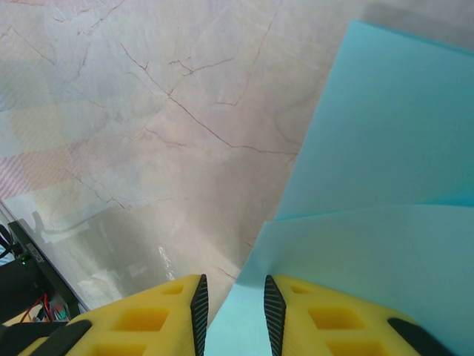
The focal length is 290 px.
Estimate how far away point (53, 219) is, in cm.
25.9
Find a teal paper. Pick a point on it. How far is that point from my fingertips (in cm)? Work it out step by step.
Where the fingertips would meet: at (238, 289), depth ≈ 9.3 cm
Teal paper: at (389, 141), depth ≈ 5.7 cm
Forward = object depth − fingertip depth = 5.7 − 9.3 = -3.6 cm
Right of the fingertips ≈ 2.9 cm
Down from the fingertips ≈ -4.3 cm
Total distance = √(forward² + right² + down²) = √((-3.6)² + 2.9² + (-4.3)²) = 6.3 cm
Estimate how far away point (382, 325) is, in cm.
5.9
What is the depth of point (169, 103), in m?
0.098
